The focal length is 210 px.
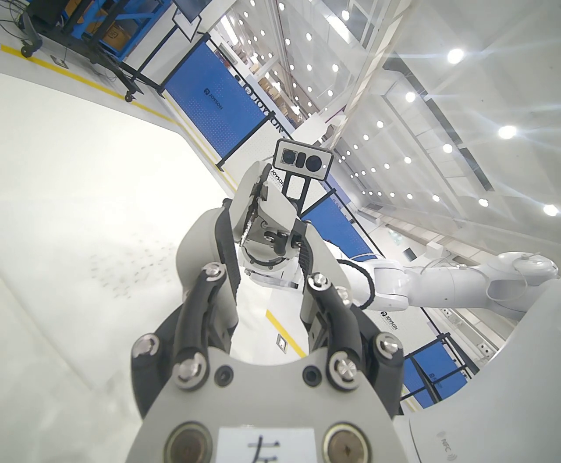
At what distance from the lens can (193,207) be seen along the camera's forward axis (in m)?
0.504

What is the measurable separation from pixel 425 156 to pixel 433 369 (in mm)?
4384

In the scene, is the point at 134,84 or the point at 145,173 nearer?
the point at 145,173

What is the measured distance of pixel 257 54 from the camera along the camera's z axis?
511.3 cm

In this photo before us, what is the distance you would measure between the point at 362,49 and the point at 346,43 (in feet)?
1.075

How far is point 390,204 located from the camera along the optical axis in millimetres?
6375

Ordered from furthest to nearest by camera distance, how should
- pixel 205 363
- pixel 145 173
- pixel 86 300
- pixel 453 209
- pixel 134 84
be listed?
1. pixel 453 209
2. pixel 134 84
3. pixel 145 173
4. pixel 86 300
5. pixel 205 363

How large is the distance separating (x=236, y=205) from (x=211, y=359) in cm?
9.1

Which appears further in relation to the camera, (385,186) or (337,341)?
(385,186)

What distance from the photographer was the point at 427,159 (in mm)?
4605

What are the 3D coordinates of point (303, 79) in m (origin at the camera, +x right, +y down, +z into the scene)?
(0.868, -4.165, 5.551)

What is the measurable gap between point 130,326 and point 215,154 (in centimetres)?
363.5

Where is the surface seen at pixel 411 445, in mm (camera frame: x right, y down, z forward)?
(197, 302, 266)

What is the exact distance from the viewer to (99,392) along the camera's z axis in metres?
0.171

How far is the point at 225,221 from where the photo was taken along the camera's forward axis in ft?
0.353

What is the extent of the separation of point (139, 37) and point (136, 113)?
1.094 meters

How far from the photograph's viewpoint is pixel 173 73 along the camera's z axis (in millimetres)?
3233

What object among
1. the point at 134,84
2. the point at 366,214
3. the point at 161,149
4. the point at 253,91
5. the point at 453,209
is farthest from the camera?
the point at 366,214

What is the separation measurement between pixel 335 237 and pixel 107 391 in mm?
3531

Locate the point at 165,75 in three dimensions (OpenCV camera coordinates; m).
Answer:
(-1.703, -2.512, 3.213)

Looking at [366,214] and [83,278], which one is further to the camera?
[366,214]

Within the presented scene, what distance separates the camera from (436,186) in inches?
193.06

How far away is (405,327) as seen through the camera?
3.540 meters
